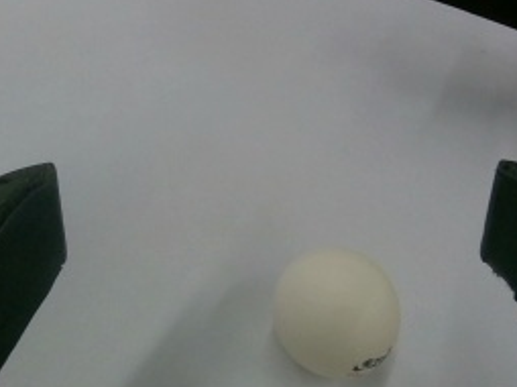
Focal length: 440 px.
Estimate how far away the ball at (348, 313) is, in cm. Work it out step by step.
Real size: about 3.9 cm
Edges: (273, 313), (399, 313)
Size in pixels = 399 - 273 = 126 px
Distance from the camera = focal length * real size / size in pixels = 440 * 3.9 / 126 = 13.6 cm
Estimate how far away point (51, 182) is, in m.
0.080
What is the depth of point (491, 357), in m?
0.164
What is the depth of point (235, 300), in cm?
16.5
